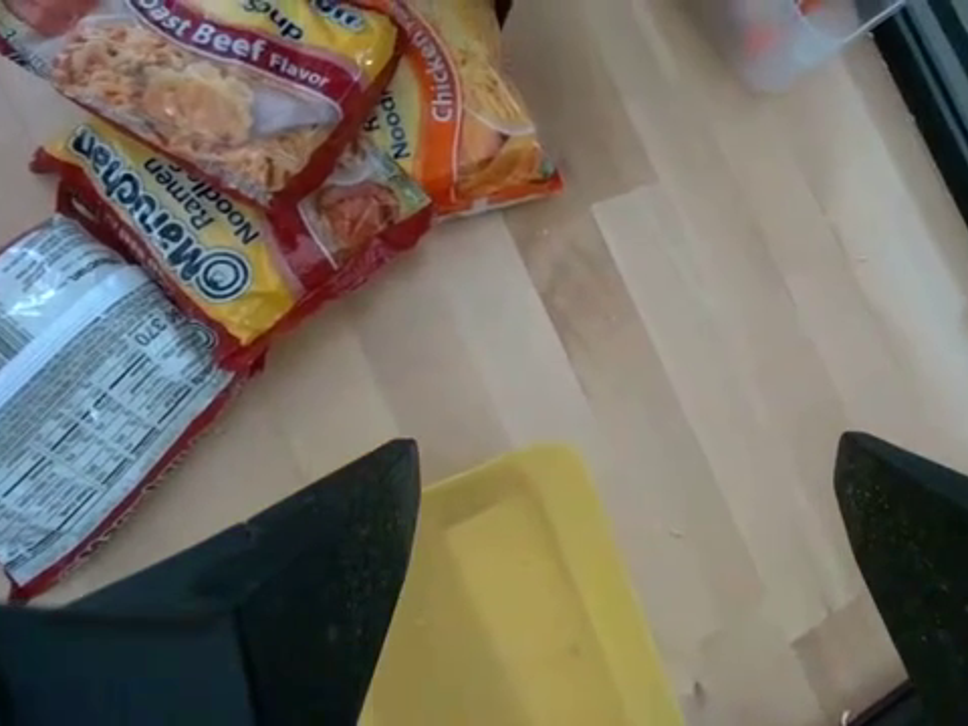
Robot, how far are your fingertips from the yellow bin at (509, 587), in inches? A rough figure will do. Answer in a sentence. From the end effector fingertips to the yellow bin at (509, 587) it is 9 in.
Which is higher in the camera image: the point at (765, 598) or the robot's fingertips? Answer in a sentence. The robot's fingertips are higher in the camera image.
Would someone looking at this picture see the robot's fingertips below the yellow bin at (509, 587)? No.
